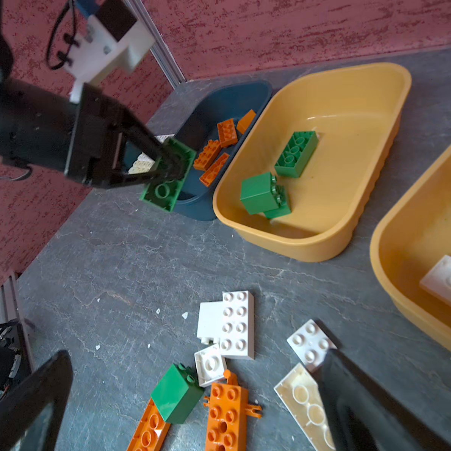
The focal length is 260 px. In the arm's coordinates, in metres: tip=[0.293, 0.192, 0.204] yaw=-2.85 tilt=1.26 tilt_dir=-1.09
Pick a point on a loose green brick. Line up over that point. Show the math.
Loose green brick: at (177, 393)
Going straight down, the gripper lands at: (302, 426)
Error right in the image ≈ -0.113 m
Error up in the image ≈ 0.030 m
Image right, in the arm's axes = (cos(yaw), sin(yaw)) = (cos(-2.85), sin(-2.85)) = (-0.958, -0.287)
Image up, in the arm's axes = (-sin(yaw), cos(yaw)) = (0.287, -0.958)
Move = error right · image right + error up · image up = -0.113 · (-0.958, -0.287) + 0.030 · (0.287, -0.958) = (0.117, 0.004) m
New position = tip + move = (0.293, 0.192) + (0.117, 0.004) = (0.410, 0.196) m
Distance to move = √(0.117² + 0.004²) = 0.117 m
Lined up before moving (within 0.02 m)? 0.117 ≥ 0.02, so no
